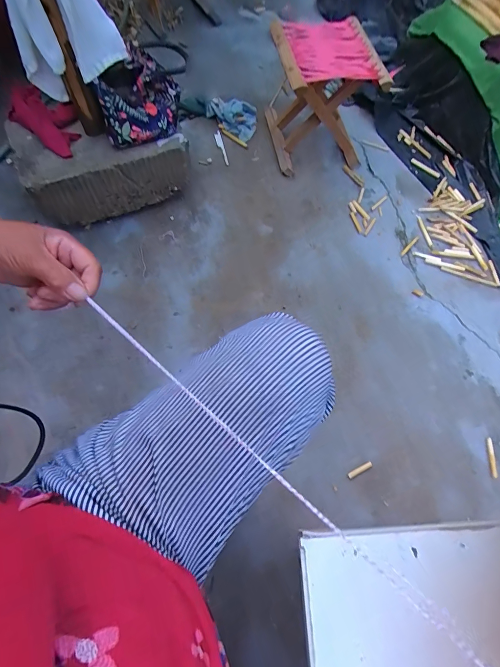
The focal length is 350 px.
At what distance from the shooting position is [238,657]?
22.08 inches

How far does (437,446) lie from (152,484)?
1.978ft

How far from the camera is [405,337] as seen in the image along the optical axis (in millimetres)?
816

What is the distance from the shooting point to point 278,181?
998 millimetres

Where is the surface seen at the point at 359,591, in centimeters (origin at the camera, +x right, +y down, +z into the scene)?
(13.1, 30.7, 41.3)

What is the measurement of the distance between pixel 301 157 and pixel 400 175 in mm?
308

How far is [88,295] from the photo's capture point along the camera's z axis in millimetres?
332

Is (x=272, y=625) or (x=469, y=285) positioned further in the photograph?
(x=469, y=285)

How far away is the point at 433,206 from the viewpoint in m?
1.001

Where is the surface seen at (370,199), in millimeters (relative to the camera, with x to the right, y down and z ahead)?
(347, -386, 998)

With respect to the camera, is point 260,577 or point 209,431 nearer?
point 209,431

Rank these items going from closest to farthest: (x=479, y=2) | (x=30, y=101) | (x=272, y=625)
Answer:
1. (x=272, y=625)
2. (x=30, y=101)
3. (x=479, y=2)

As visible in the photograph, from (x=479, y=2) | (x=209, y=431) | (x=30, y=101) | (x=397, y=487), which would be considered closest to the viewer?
(x=209, y=431)

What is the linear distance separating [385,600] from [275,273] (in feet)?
2.173

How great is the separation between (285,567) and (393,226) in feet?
2.798

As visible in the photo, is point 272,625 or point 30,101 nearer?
point 272,625

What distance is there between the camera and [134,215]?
0.932 meters

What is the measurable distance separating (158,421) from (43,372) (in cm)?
52.2

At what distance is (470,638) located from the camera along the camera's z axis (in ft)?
1.310

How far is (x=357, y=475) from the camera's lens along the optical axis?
0.685 metres

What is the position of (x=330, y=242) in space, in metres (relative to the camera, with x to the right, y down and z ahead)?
(0.213, -0.240, 0.919)

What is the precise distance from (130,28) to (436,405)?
4.863ft

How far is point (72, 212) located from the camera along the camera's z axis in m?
0.856
